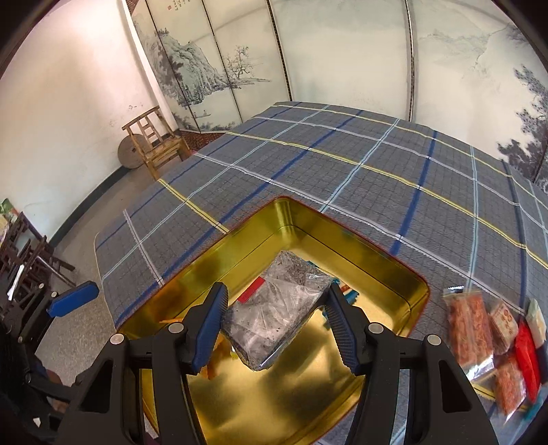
- depth order pixel (374, 110) vs pixel (138, 79) - farther: pixel (138, 79)
- distance from pixel (116, 164) to pixel (366, 71): 301 centimetres
- pixel (234, 400) distance to camera: 14 centimetres
- Euclidean pixel (113, 227)–pixel (234, 400): 41 centimetres
